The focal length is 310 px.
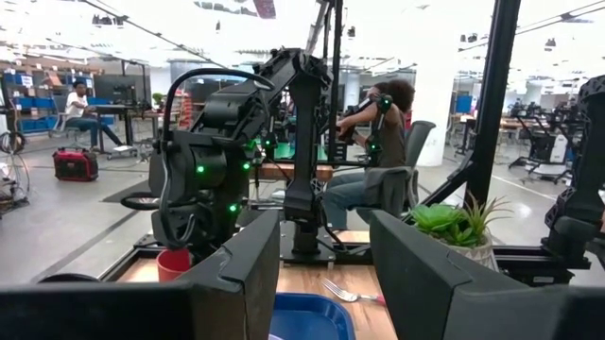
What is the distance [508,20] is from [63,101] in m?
5.91

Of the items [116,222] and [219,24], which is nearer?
[116,222]

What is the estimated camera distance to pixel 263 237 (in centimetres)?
8.2

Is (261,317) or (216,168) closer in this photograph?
(261,317)

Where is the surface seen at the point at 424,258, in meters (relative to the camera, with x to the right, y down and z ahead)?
(0.028, 0.020, 0.071)

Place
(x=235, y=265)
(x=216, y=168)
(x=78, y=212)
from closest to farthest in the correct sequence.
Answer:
(x=235, y=265) < (x=216, y=168) < (x=78, y=212)

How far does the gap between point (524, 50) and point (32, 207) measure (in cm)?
637.9

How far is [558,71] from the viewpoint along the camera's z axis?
4.38 metres

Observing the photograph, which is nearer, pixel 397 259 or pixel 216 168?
pixel 397 259

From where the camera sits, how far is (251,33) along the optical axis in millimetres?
4829

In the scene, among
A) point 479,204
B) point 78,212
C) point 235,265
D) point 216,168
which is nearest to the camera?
point 235,265

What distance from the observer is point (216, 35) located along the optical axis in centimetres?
484.0

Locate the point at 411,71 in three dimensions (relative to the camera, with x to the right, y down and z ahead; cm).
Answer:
(165.9, -157.1, 472.3)

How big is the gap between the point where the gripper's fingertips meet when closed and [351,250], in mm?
595

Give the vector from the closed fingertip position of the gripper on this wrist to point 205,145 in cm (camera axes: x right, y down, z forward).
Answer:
(-13.9, -5.4, 28.8)

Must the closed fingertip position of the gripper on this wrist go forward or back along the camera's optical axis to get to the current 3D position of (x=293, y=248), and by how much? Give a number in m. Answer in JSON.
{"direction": "forward", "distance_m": 0.564}

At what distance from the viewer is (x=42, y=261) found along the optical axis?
206.7 centimetres

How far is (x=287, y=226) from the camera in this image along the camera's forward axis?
0.78 m

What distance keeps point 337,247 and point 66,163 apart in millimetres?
4289

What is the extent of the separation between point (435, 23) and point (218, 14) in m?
3.25

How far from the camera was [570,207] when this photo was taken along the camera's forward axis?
2.138 feet

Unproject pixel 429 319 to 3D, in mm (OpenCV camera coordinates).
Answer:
(27, 32, 66)

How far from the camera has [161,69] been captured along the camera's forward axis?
5072mm

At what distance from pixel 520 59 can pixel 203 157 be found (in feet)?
17.93

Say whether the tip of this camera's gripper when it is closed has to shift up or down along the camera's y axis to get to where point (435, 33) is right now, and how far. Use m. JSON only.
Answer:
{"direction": "up", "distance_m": 2.039}

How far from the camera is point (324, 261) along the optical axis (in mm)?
647

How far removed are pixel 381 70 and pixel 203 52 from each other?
9.361 feet
